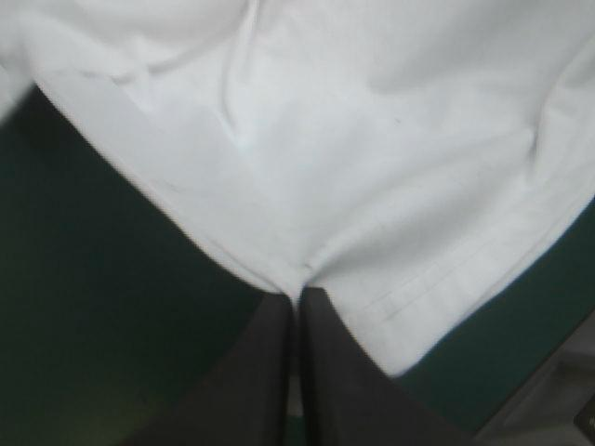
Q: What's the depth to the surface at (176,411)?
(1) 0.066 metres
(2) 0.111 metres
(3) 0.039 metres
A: 1
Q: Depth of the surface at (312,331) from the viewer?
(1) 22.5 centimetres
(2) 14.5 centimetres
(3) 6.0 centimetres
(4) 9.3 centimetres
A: 4
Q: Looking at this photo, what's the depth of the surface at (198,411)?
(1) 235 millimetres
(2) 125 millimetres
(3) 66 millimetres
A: 3
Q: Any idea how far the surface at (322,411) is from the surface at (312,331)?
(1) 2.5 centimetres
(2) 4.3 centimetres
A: 1
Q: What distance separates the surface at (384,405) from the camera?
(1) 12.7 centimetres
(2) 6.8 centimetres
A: 2
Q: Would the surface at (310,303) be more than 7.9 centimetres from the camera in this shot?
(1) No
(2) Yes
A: 2
